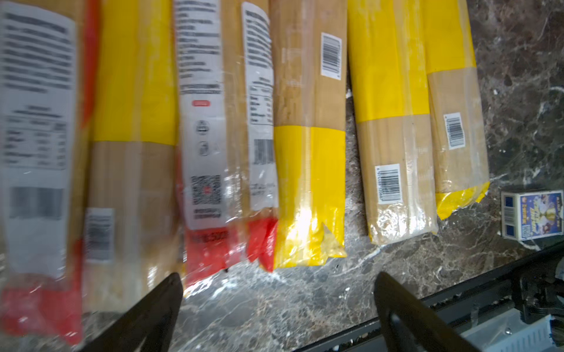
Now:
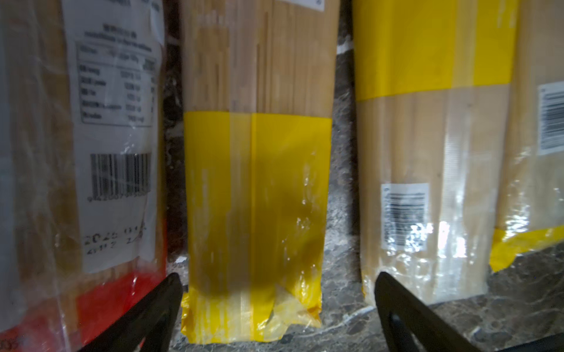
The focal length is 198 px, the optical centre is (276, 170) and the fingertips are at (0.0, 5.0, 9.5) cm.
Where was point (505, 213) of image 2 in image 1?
[440, 182]
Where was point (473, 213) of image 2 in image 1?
[423, 180]
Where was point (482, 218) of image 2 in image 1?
[428, 183]
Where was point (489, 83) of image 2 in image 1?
[420, 113]
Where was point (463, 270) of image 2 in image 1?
[423, 213]
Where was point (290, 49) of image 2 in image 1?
[326, 97]
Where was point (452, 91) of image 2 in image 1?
[404, 117]
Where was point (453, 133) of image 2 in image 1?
[407, 137]
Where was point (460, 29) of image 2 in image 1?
[403, 88]
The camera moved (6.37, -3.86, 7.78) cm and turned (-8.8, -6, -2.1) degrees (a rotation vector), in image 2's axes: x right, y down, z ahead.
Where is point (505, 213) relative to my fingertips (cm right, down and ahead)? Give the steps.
In image 1: (440, 182)
Lens distortion: small
Corrected for the turn = (440, 182) rotated by (8.8, 6, 2.1) degrees = (478, 158)
Shift in y = 158 - 213 = -55 px
Pixels from centre = 158 - 170 = -12 px
Depth = (focal length * move down - pixels from centre * move ahead) / shift = (198 * (-3.86) - (-12) * 7.78) / (-55) = (-764.28 - (-93.36)) / (-55) = -670.92 / (-55) = 12.2 cm
Right of the camera = (x - centre x) * depth / focal length = (505 - 276) * 12.2 / 198 = 14.1 cm
Down from the camera = (y - centre y) * depth / focal length = (213 - 170) * 12.2 / 198 = 2.6 cm
Offset = (right, down, depth) - fingertips = (14.1, 2.6, 12.2) - (0.0, 5.0, 9.5) = (14.1, -2.4, 2.7) cm
Would the fingertips close on that exact spot? no
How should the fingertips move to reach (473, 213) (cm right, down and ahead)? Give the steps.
In image 1: (423, 180)
Lens distortion: small
Corrected for the turn = (423, 180) rotated by (8.8, 6, 2.1) degrees = (458, 155)
Shift in y = 155 - 213 = -58 px
Pixels from centre = 155 - 170 = -15 px
Depth = (focal length * move down - pixels from centre * move ahead) / shift = (198 * (-3.86) - (-15) * 7.78) / (-58) = (-764.28 - (-116.7)) / (-58) = -647.58 / (-58) = 11.2 cm
Right of the camera = (x - centre x) * depth / focal length = (473 - 276) * 11.2 / 198 = 11.1 cm
Down from the camera = (y - centre y) * depth / focal length = (213 - 170) * 11.2 / 198 = 2.4 cm
Offset = (right, down, depth) - fingertips = (11.1, 2.4, 11.2) - (0.0, 5.0, 9.5) = (11.1, -2.6, 1.7) cm
Would the fingertips close on that exact spot? no
